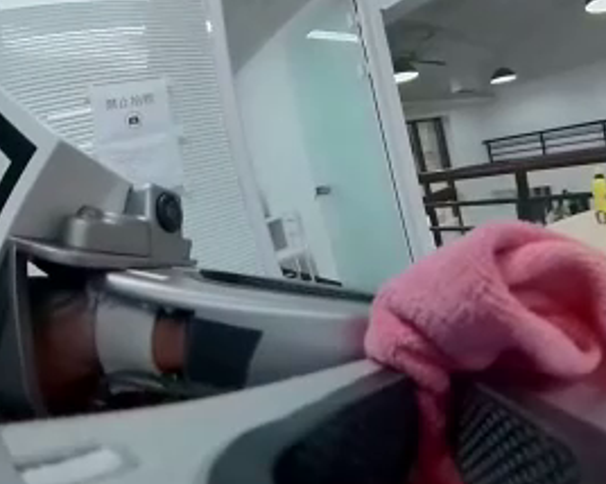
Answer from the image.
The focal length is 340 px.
> How much is the distance from the surface at [227, 227] to the yellow bottle at [600, 200], in m? Tell me briefly.
They're about 1.69 metres apart.
> Distance of the surface at [227, 227] from the lens, in m? Tell me briefly.
About 1.80 metres.
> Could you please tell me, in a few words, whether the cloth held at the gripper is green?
No, the cloth is pink.
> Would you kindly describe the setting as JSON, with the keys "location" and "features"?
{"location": "indoors", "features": ["window blinds", "glass door", "hanging lamps", "dark railings"]}
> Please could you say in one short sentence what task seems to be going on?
The gripper seems to be holding or moving a soft cloth.
> Estimate the distance between the camera and the yellow bottle at [600, 200]. In m, please. Tell me briefly.
Close to 0.91 metres.
